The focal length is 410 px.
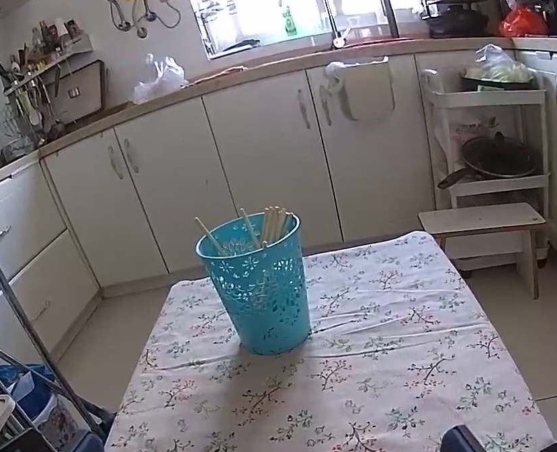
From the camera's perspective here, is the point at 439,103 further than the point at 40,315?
No

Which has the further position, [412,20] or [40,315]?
[412,20]

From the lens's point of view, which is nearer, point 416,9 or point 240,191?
point 240,191

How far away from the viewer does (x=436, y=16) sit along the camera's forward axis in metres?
1.571

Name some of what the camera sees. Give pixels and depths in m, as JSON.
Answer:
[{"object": "floral cloth", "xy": [323, 400], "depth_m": 0.439}, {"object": "teal perforated basket", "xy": [259, 289], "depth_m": 0.495}, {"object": "small stool", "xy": [481, 218], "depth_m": 1.149}]

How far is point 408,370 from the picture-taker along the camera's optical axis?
17.70 inches

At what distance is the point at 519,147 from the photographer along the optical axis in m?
1.235

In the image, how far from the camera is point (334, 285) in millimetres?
663

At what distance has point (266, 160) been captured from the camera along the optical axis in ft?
4.974

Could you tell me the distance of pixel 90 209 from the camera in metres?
1.660

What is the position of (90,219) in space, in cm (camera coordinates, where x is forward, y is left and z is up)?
(168.1, 81.4, 5.6)

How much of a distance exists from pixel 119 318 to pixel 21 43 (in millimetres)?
1644

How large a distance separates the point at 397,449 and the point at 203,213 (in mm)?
1373

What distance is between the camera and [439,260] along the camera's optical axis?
2.137ft

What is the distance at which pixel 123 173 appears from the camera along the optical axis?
1583mm

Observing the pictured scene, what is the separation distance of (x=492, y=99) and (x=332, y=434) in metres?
1.086

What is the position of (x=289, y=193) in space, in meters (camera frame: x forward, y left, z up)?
(1.556, -0.043, 0.122)

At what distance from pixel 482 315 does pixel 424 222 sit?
0.716m
